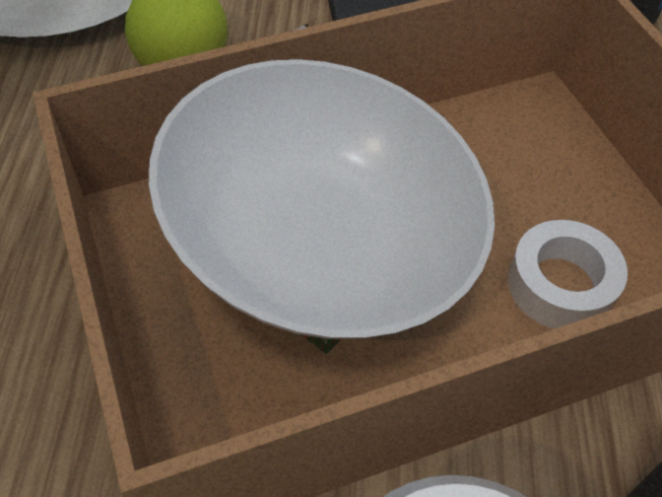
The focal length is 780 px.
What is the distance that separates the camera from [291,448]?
0.913 feet

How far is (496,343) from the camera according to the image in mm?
373

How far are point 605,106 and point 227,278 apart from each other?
0.250 meters

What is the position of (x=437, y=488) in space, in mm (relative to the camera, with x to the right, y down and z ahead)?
(30, 68, 223)

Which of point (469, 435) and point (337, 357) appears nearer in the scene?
point (469, 435)

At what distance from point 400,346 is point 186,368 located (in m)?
0.100

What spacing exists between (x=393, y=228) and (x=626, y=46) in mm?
164

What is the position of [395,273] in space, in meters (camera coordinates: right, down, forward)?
(0.029, 0.011, 0.350)

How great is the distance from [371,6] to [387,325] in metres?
0.276

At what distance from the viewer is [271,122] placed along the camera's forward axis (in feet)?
1.221

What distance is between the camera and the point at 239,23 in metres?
0.510

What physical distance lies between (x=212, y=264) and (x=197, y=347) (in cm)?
6.3

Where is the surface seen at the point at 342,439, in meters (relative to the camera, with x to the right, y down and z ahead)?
(0.004, 0.070, 0.290)

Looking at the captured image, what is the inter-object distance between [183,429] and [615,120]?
0.936 feet

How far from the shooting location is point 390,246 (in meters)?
0.361

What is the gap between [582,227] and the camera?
0.390 metres

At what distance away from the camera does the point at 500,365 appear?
28.8 cm

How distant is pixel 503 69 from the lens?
465 millimetres

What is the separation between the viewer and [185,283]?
389 mm
